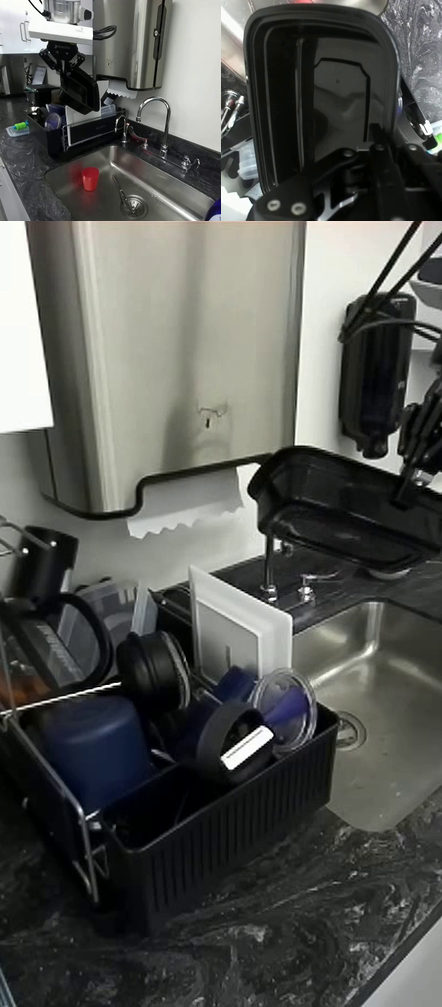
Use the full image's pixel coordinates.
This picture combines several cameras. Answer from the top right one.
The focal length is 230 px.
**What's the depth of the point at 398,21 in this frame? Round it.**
That's 47 cm.

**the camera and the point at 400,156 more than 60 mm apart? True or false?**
True.

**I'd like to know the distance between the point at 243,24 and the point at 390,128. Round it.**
Somewhere around 56 cm.

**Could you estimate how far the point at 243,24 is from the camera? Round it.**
Looks like 59 cm.

